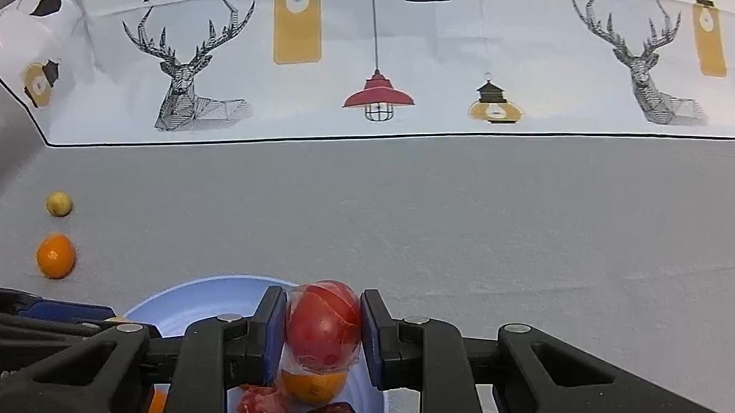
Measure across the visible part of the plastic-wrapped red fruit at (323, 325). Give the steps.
Physical size ~ 2.8 cm
Endpoints: (323, 280), (323, 373)
Size in pixels = 373 - 280 = 93 px
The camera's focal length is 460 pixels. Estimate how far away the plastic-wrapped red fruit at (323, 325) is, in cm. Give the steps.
Depth = focal length * physical size / size in pixels = 460 * 2.8 / 93 = 13.8 cm
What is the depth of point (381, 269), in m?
0.344
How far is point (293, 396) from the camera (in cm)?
24.7
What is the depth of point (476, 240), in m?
0.357
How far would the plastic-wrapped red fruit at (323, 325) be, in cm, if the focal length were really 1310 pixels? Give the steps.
Depth = focal length * physical size / size in pixels = 1310 * 2.8 / 93 = 39.4 cm
